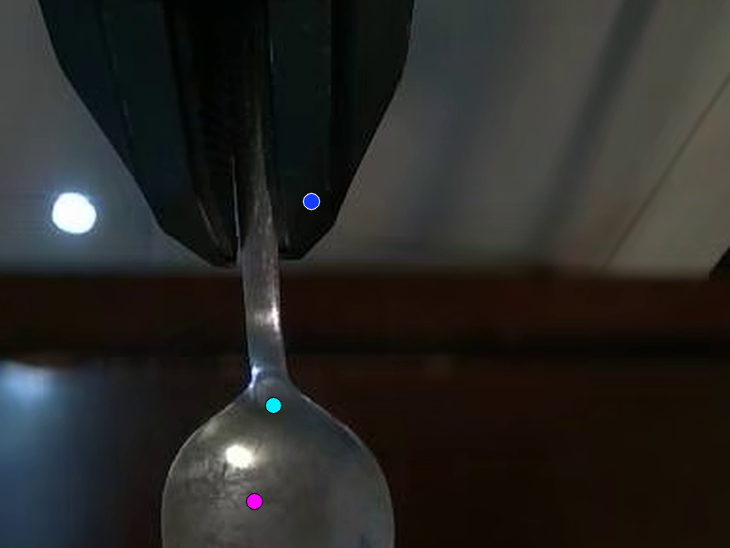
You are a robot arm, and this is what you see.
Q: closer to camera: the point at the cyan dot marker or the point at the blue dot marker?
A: point at the blue dot marker
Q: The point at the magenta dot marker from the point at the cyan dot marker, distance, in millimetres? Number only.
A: 16
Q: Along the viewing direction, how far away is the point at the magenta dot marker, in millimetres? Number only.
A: 122
